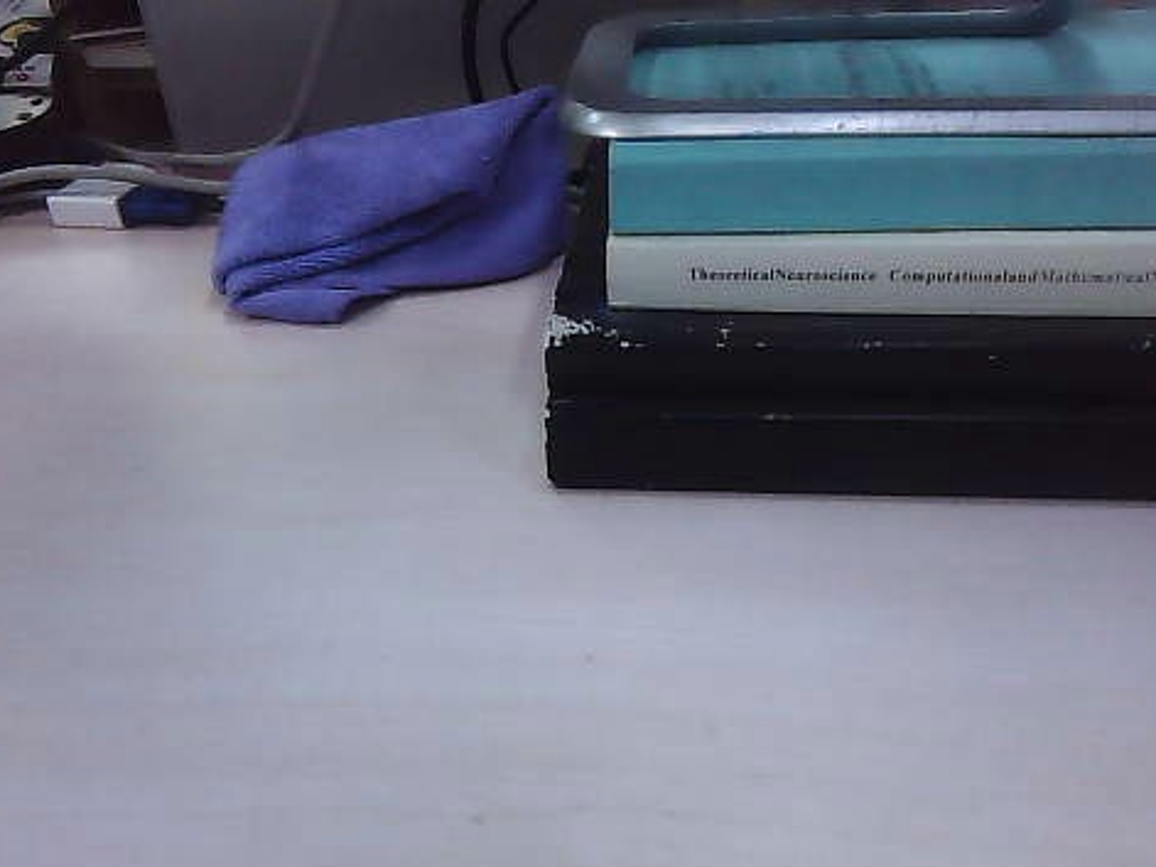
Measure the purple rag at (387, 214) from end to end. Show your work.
Actual span: about 15.5 cm
Edge pixels: (216, 251), (562, 178)
Span in pixels = sqrt((562 - 216)^2 + (251 - 178)^2) = 354 px
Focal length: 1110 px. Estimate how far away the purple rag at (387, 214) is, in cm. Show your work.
Depth = focal length * actual span / span in pixels = 1110 * 15.5 / 354 = 48.6 cm
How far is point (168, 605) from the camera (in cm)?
32.7
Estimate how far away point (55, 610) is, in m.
0.327
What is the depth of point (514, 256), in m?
0.504
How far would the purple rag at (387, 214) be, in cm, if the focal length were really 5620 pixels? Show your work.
Depth = focal length * actual span / span in pixels = 5620 * 15.5 / 354 = 246.1 cm
